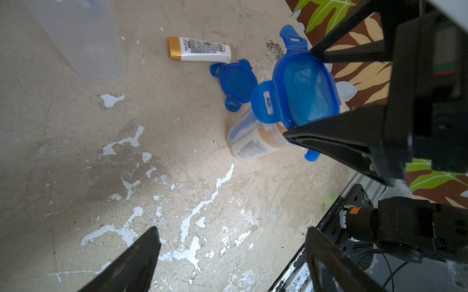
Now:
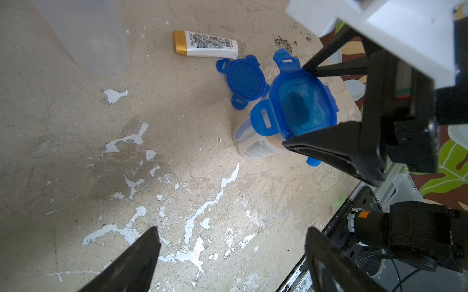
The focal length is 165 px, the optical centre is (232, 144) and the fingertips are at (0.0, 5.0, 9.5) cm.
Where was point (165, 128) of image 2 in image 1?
[160, 131]
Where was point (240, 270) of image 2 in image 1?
[235, 267]
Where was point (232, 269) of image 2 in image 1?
[228, 266]
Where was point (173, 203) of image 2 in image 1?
[169, 203]
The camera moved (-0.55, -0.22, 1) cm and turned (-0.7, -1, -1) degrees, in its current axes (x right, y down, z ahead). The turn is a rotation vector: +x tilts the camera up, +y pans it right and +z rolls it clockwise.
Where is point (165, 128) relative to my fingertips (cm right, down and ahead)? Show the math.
Same point in image 1: (160, 131)
Lens distortion: small
Corrected for the turn = (160, 131) rotated by (0.7, 1, 1) degrees = (164, 128)
Parallax in x = 164 - 165 = -1 px, too small to triangulate
Estimated depth: about 26.0 cm
Right of the camera: about -10.7 cm
Down from the camera: about -2.3 cm
From the fingertips = (right, down, depth) - fingertips = (-10.7, -2.3, 26.0) - (0.0, 5.0, 9.5) = (-10.7, -7.3, 16.5) cm
If I closed now, would that point be between the fingertips? no
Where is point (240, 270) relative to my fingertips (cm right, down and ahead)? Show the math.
Same point in image 1: (235, 267)
Lens distortion: small
Corrected for the turn = (235, 267) rotated by (0.7, 1, 1) degrees = (236, 264)
Parallax in y = 264 - 270 = -6 px, too small to triangulate
Estimated depth: about 25.6 cm
Right of the camera: about 1.2 cm
Down from the camera: about 18.4 cm
From the fingertips = (right, down, depth) - fingertips = (1.2, 18.4, 25.6) - (0.0, 5.0, 9.5) = (1.2, 13.4, 16.1) cm
If I closed now, would that point be between the fingertips? no
